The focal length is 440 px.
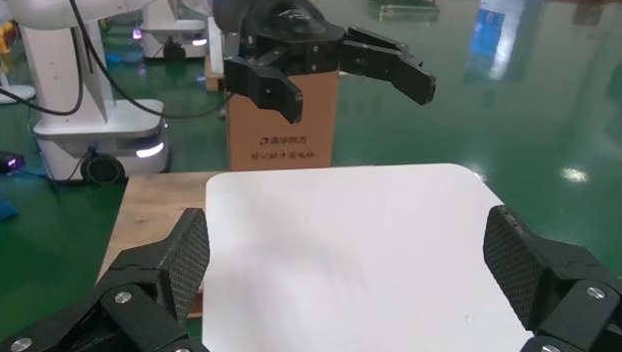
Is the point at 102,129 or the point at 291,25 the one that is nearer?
the point at 291,25

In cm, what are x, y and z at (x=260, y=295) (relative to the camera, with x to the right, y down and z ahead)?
(-7.4, 17.7, 64.7)

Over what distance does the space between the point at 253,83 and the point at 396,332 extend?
432 millimetres

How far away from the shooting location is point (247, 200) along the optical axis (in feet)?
2.822

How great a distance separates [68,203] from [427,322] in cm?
192.6

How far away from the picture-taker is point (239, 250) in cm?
73.6

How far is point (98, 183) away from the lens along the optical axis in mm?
2175

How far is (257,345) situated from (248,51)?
1.280ft

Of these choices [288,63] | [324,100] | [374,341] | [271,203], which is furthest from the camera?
[324,100]

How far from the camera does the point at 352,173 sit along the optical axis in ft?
3.082

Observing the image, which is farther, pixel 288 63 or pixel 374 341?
pixel 374 341

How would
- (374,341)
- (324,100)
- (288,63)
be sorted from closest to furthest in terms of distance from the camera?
1. (288,63)
2. (374,341)
3. (324,100)

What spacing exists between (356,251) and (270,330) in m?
0.208

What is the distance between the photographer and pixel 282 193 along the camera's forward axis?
2.896ft

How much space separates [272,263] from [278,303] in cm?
8.6

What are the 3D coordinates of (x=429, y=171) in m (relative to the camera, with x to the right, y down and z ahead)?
(0.257, -0.008, 0.946)

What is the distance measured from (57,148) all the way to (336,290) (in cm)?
193.9

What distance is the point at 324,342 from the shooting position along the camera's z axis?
22.69 inches

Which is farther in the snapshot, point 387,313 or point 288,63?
point 387,313

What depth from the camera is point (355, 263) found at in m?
0.707

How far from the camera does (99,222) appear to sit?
192.4cm

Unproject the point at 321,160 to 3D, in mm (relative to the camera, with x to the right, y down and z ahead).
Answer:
(42, -60, 1813)

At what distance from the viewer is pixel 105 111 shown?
2196 mm
